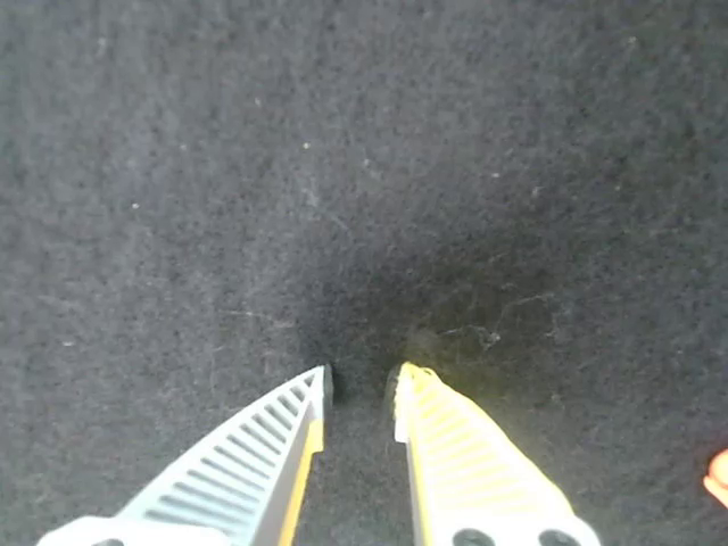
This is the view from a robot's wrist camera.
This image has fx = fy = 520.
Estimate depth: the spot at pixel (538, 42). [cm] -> 10.1 cm
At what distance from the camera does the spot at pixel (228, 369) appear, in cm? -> 14.0 cm
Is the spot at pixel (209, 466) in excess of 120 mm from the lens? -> no
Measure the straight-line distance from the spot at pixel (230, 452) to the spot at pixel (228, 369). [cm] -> 5.1 cm
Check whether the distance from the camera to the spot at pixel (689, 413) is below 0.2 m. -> yes
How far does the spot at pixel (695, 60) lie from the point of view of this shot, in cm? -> 10.1 cm
